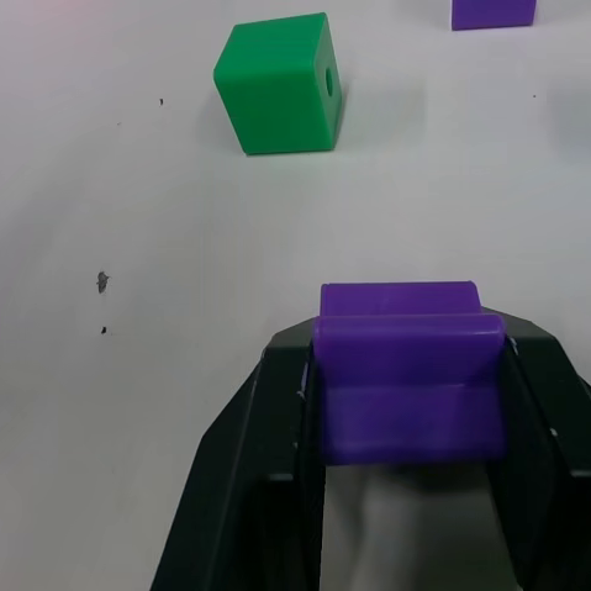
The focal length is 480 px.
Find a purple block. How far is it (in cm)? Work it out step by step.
Pixel: (409, 384)
Edge pixels: (408, 283), (412, 462)
Apparent span = sqrt((412 - 408)^2 + (462 - 283)^2) = 179 px
Actual span ≈ 3.1 cm
Distance from the camera = focal length * actual span / apparent span = 480 * 3.1 / 179 = 8.3 cm
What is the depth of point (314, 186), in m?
0.145
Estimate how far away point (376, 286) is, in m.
0.090
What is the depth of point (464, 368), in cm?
7.7
